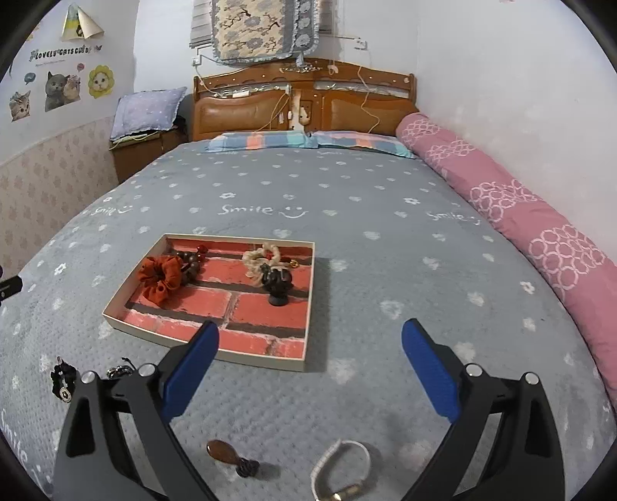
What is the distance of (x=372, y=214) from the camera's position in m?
0.631

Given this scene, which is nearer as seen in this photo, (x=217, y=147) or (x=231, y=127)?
(x=217, y=147)

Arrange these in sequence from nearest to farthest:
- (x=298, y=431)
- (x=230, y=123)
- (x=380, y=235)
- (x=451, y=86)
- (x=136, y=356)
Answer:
(x=298, y=431), (x=136, y=356), (x=380, y=235), (x=451, y=86), (x=230, y=123)

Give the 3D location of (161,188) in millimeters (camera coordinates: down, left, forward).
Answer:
(-255, 587, 787)

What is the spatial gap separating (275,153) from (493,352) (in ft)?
4.058

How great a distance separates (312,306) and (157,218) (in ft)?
1.759

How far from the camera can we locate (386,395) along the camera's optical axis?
0.242 meters

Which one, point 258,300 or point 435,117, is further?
point 435,117

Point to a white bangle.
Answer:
(342, 468)

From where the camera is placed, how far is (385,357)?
0.944 ft

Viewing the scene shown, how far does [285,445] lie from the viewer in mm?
195

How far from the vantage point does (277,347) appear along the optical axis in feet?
0.984

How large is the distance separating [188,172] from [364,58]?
1597 millimetres

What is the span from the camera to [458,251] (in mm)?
490

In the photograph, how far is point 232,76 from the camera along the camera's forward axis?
4.742 feet

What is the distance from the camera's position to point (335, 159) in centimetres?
112.6

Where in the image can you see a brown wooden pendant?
[227,456]

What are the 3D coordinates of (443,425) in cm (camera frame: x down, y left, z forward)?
(21.0, -16.3, 19.6)

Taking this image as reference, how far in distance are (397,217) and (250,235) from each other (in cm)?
39.3
